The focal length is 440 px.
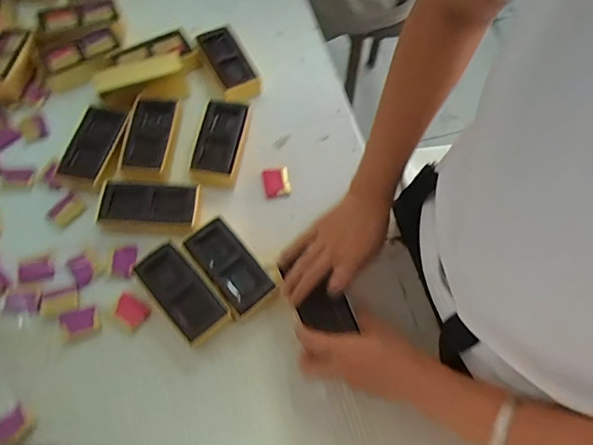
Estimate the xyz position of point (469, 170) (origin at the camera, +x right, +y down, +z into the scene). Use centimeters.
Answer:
(12.8, -3.8, 32.6)

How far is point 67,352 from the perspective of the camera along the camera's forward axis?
468 mm

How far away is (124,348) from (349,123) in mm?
399

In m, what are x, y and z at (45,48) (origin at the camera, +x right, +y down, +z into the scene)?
(-0.358, -0.248, 0.638)

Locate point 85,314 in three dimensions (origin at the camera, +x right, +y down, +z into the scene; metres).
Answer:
(-0.233, 0.102, 0.486)

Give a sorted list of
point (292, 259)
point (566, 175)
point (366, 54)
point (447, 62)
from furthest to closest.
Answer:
point (366, 54)
point (292, 259)
point (447, 62)
point (566, 175)

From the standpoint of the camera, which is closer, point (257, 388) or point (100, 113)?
point (257, 388)

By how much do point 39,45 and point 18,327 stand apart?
1.313 feet

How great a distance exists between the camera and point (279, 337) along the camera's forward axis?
48.9 centimetres

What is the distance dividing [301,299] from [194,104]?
32.2 cm

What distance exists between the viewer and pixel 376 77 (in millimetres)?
1605

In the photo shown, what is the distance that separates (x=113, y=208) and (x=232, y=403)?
267 mm

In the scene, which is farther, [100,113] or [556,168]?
[100,113]

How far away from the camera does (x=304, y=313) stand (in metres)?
0.46

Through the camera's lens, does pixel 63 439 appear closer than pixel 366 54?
Yes

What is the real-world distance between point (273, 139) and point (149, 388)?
339 millimetres

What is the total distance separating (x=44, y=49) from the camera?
2.084ft

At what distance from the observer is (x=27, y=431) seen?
16.96 inches

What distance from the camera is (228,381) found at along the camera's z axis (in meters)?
0.48

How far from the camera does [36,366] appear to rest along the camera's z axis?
45.4 cm

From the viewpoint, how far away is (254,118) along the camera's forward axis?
0.58 metres

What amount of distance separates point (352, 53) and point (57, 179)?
86.9 cm

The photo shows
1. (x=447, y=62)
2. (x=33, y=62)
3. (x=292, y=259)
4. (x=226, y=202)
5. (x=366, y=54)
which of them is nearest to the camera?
(x=447, y=62)
